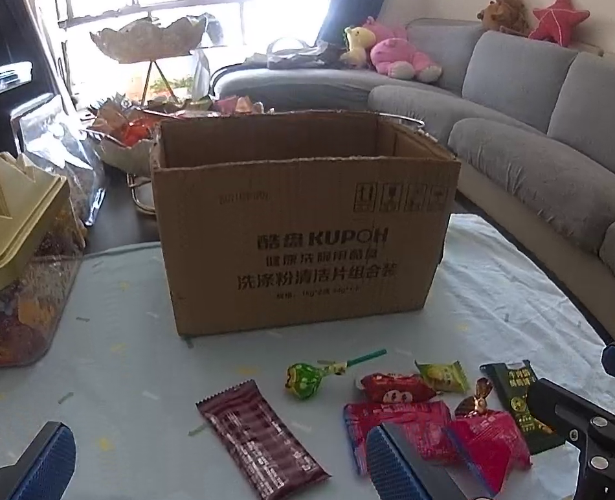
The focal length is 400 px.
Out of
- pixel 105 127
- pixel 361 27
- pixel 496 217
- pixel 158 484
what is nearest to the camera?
pixel 158 484

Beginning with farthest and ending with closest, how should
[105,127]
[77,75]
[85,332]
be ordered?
1. [77,75]
2. [105,127]
3. [85,332]

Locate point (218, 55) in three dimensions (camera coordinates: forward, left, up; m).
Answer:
(3.728, 0.803, 2.051)

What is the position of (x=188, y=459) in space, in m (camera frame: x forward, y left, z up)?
(0.218, 0.072, -0.132)

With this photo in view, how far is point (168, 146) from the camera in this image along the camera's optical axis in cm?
36.3

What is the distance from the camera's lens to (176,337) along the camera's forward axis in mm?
315

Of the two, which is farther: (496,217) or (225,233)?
(496,217)

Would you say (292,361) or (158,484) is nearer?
(158,484)

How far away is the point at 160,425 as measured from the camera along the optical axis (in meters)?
0.24

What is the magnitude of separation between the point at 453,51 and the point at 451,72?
0.504 ft

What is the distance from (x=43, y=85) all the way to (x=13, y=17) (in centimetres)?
56.9

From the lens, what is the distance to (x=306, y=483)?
0.681ft

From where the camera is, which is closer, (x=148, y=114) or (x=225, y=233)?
(x=225, y=233)

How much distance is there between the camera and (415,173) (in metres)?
0.28

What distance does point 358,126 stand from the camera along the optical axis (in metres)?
0.41

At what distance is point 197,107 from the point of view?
0.63 m

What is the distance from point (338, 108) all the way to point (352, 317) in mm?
1762

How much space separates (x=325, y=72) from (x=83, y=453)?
208.1cm

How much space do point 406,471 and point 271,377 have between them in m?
0.21

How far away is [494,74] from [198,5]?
9.986 ft

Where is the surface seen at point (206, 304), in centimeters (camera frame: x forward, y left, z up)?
(30.0, 7.8, -4.2)

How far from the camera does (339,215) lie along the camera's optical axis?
288 mm

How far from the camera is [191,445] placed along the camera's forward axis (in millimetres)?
227
